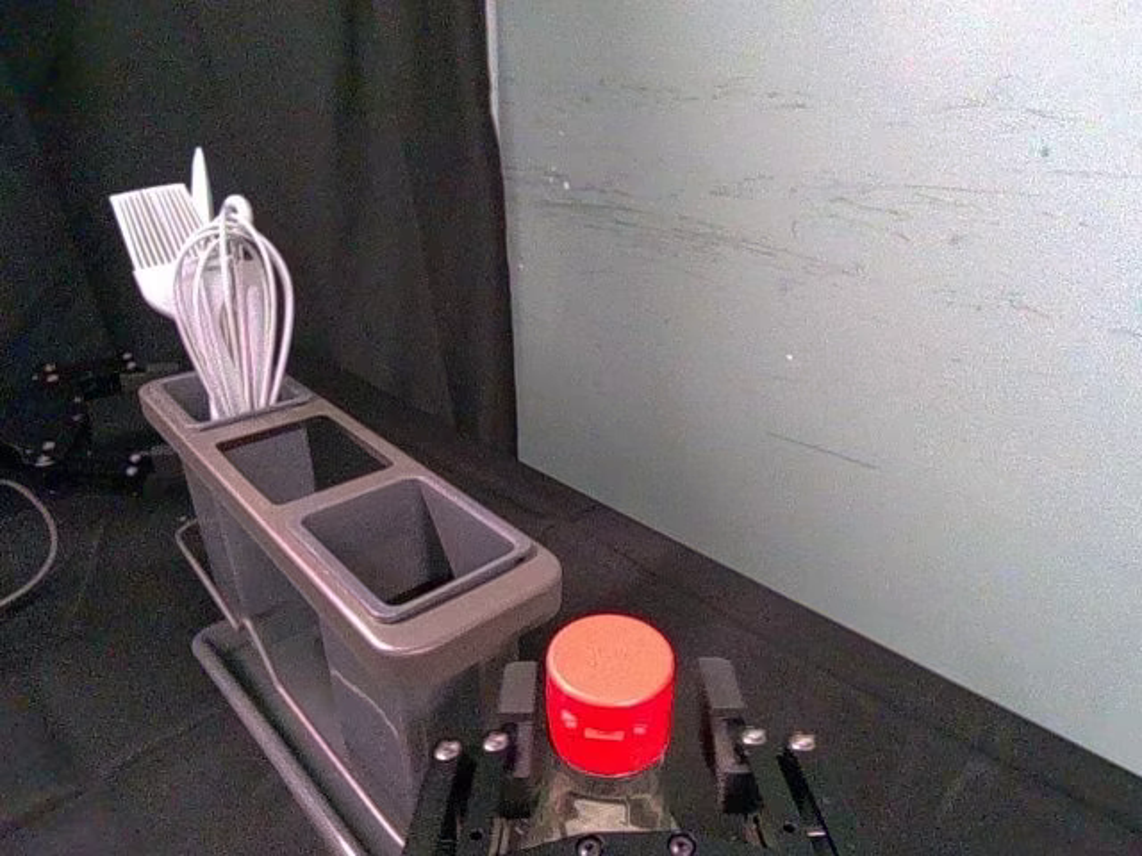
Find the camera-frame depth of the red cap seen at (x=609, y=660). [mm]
Its depth is about 150 mm.
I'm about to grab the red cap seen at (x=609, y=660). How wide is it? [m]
Looks like 0.029 m.
